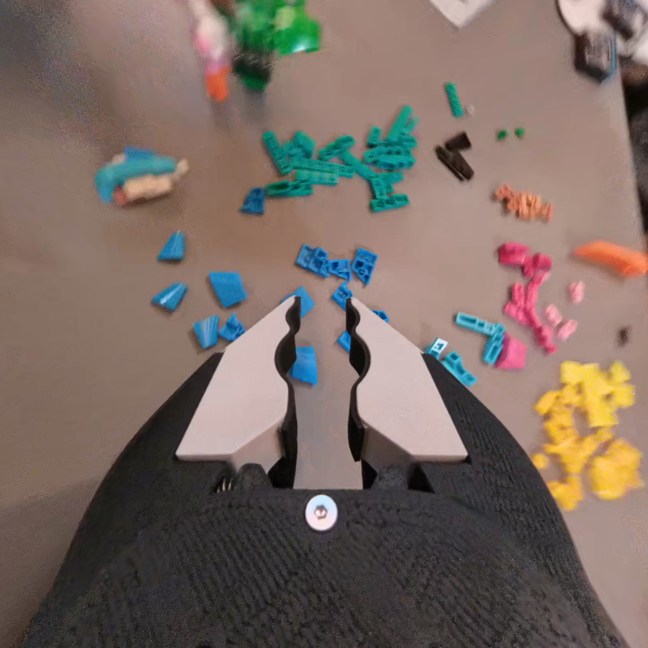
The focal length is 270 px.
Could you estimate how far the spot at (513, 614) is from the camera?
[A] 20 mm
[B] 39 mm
[B]
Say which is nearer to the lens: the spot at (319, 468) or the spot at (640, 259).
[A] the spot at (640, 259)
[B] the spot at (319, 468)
[B]
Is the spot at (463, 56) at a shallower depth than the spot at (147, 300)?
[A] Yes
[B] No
[B]
